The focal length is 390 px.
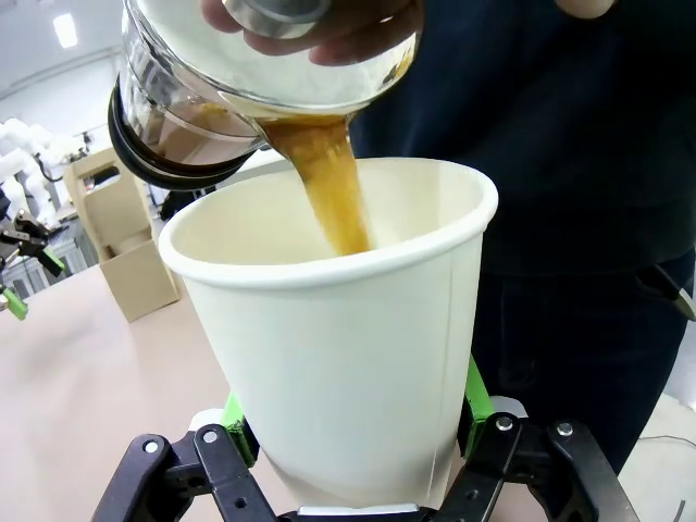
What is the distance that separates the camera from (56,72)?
418.1 centimetres

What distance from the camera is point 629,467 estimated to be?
91.3 centimetres

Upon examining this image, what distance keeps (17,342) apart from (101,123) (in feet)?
19.566

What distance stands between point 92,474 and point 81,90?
641.2cm

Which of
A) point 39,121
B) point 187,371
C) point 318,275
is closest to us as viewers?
point 318,275

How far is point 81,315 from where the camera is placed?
52.4 centimetres

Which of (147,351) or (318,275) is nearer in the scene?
(318,275)

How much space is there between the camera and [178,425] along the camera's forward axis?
0.294 m

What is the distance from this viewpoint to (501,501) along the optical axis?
192mm

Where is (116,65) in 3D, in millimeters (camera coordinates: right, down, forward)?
(-3547, -3123, 4770)

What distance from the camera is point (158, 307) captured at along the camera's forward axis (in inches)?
19.49

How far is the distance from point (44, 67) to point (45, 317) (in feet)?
18.695

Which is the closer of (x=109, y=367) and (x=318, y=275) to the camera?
(x=318, y=275)

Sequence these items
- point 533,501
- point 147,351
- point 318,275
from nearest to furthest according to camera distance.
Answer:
1. point 318,275
2. point 533,501
3. point 147,351

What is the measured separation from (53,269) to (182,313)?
19.0cm

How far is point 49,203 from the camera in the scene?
2.234 meters

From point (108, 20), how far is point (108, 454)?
5.011 metres

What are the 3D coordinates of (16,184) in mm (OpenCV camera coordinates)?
(-1705, -439, 1486)

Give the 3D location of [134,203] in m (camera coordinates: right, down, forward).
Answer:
(-0.312, -0.096, 0.515)

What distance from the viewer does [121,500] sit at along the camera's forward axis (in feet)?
0.238

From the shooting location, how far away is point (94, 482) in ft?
0.783

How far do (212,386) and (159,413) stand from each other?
0.056 m

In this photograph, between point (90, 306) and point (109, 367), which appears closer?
point (109, 367)
